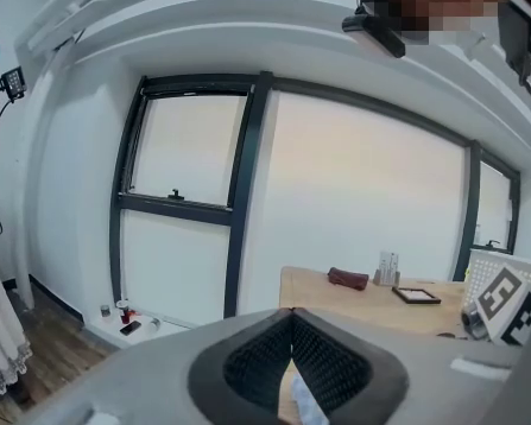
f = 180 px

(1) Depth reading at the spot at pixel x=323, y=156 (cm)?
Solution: 102.2 cm
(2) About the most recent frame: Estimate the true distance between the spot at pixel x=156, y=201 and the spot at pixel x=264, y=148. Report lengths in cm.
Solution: 74.9 cm
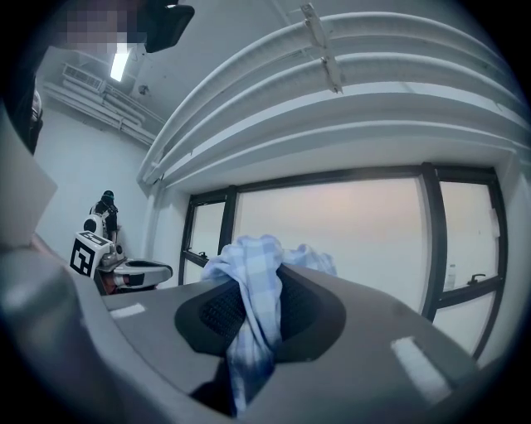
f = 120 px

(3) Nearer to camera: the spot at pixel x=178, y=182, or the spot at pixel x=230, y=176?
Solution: The spot at pixel x=230, y=176
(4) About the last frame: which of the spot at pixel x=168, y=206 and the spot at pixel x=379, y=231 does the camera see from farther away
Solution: The spot at pixel x=168, y=206
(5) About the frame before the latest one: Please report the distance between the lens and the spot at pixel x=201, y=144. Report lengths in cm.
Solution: 108.8 cm
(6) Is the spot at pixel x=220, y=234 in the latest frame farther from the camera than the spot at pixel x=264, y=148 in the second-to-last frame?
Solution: Yes
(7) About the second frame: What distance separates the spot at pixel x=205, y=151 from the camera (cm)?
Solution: 106.6 cm
